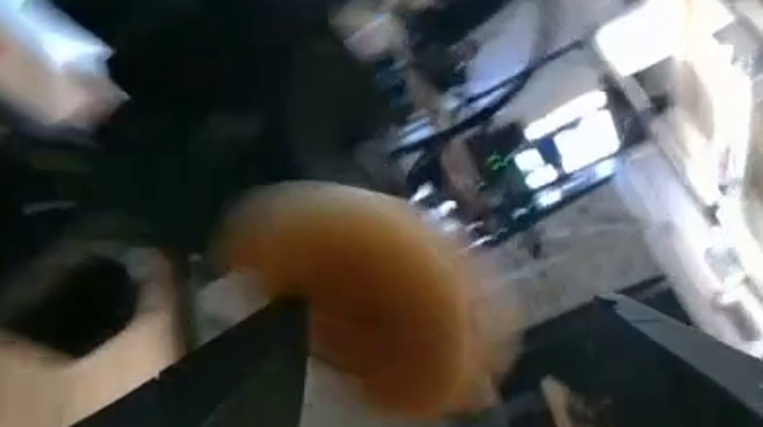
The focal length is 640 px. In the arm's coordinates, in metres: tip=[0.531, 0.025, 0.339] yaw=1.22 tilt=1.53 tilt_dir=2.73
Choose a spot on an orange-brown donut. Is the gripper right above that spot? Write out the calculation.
Orange-brown donut: at (365, 312)
Where the gripper would land: (375, 377)
Offset right in the picture ≈ -0.010 m
Offset up in the picture ≈ 0.004 m
Picture right, in the arm's axes = (cos(yaw), sin(yaw)) = (cos(1.22), sin(1.22)) = (0.344, 0.939)
Picture up, in the arm's axes = (-sin(yaw), cos(yaw)) = (-0.939, 0.344)
Move = offset right * picture right + offset up * picture up = -0.010 * (0.344, 0.939) + 0.004 * (-0.939, 0.344) = (-0.007, -0.008) m
Goal = tip + move = (0.531, 0.025) + (-0.007, -0.008) = (0.524, 0.017) m
Distance to move = sqrt((-0.007)^2 + (-0.008)^2) = 0.011 m
Lined up (within 0.02 m)? 0.011 < 0.02, so yes
